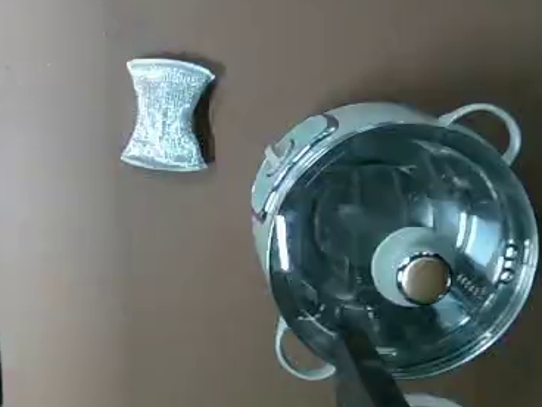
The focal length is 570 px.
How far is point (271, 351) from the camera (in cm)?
66.3
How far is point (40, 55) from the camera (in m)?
0.62
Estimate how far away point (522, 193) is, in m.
0.48
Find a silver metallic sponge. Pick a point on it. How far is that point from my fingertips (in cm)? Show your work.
Where the fingertips would meet: at (173, 335), depth ≈ 15.6 cm
Silver metallic sponge: at (168, 84), depth ≈ 60.4 cm
Ahead = object depth − fingertip depth = 60.4 − 15.6 = 44.8 cm
Right of the fingertips ≈ -3.0 cm
Down from the fingertips ≈ -10.8 cm
Total distance = √(ahead² + right² + down²) = √(44.8² + (-3.0)² + (-10.8)²) = 46.2 cm
